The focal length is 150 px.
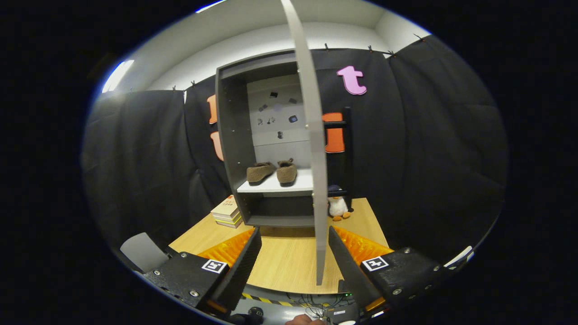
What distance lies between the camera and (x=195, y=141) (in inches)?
42.26

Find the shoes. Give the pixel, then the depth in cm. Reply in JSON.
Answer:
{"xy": [286, 173], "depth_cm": 54.8}

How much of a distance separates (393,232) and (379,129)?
3.235 ft

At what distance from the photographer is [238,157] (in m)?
0.620

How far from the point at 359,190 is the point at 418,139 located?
59.7 cm

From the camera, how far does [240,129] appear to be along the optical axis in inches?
25.55

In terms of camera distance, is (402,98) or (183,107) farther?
(183,107)

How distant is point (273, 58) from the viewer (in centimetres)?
41.5

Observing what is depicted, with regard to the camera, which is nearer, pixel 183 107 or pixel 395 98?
pixel 395 98

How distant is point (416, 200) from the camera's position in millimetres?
755

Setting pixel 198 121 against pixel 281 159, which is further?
pixel 198 121

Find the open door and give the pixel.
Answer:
(315, 148)

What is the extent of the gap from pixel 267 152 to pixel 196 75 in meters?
1.309

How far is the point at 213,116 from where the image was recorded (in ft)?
3.295

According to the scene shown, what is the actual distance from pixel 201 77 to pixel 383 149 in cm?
171.9

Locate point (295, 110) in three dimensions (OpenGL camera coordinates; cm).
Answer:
(1.5, 34.1, -71.2)

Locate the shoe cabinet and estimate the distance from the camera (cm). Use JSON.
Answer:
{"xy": [234, 135], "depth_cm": 59.7}

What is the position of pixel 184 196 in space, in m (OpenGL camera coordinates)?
(-0.921, -0.274, -0.986)

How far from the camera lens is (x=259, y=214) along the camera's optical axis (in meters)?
0.688

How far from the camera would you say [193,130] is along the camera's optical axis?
105.3 centimetres
